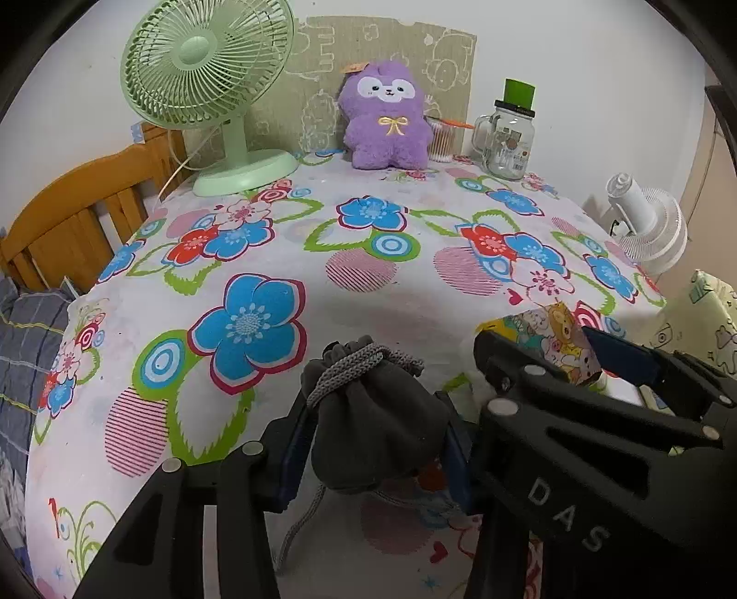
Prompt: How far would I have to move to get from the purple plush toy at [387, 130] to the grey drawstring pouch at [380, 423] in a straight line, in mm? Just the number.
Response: 404

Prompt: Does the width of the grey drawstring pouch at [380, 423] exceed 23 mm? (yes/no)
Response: Yes.

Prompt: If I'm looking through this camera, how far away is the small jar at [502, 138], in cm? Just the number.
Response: 36.5

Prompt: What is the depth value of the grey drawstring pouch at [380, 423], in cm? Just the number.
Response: 8.9

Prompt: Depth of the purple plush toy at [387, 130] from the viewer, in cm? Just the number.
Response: 34.4

